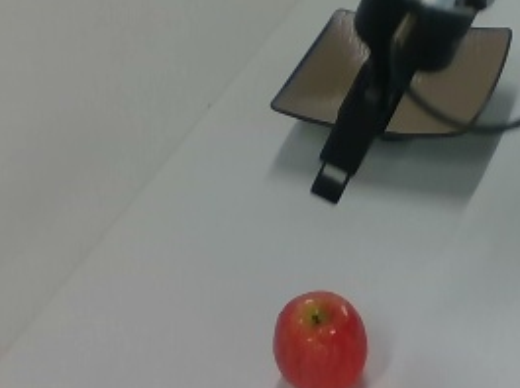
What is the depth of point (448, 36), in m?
0.775
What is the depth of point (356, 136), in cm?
77.8
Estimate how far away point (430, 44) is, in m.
0.773
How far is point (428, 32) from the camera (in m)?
0.768
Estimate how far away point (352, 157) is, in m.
0.785
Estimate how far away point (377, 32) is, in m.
0.777
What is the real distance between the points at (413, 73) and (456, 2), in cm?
9.8
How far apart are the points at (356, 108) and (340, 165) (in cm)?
4.3
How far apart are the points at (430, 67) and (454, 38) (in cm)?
2.5
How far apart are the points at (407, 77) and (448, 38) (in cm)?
7.0
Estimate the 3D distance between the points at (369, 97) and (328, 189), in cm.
9.0
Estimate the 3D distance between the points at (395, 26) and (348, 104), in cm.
5.9
